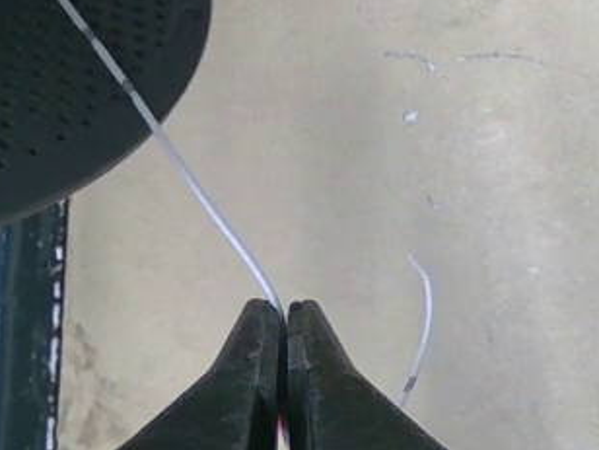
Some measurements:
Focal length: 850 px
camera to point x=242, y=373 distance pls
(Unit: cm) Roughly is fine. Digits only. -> 11
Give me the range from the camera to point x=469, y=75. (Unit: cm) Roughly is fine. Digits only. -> 32
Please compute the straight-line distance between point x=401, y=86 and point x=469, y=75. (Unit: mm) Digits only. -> 30
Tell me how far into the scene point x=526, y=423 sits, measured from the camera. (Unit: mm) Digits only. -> 274
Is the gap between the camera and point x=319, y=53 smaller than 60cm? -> Yes
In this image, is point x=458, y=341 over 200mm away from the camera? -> Yes
